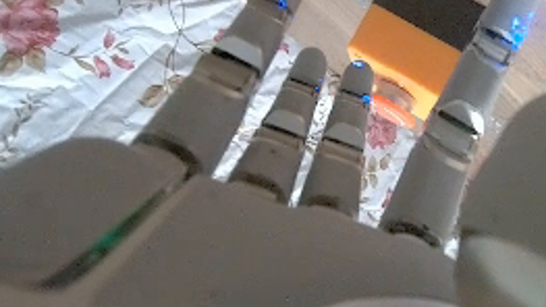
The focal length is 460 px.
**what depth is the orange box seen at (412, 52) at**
Roughly 263 millimeters

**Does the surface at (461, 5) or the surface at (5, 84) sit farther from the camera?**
The surface at (5, 84)

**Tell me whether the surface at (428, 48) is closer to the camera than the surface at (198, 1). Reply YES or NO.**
YES

